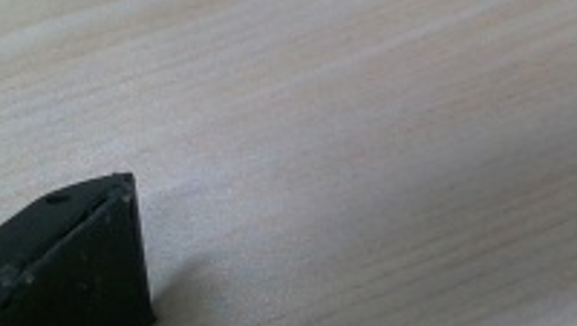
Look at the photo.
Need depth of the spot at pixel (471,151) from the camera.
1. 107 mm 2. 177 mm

1. 107 mm

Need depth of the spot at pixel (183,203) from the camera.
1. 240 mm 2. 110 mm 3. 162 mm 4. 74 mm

2. 110 mm

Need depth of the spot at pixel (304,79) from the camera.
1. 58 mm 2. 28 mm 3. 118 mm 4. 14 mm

3. 118 mm

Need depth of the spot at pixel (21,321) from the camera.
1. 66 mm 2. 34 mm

1. 66 mm

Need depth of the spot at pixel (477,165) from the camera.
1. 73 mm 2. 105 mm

2. 105 mm

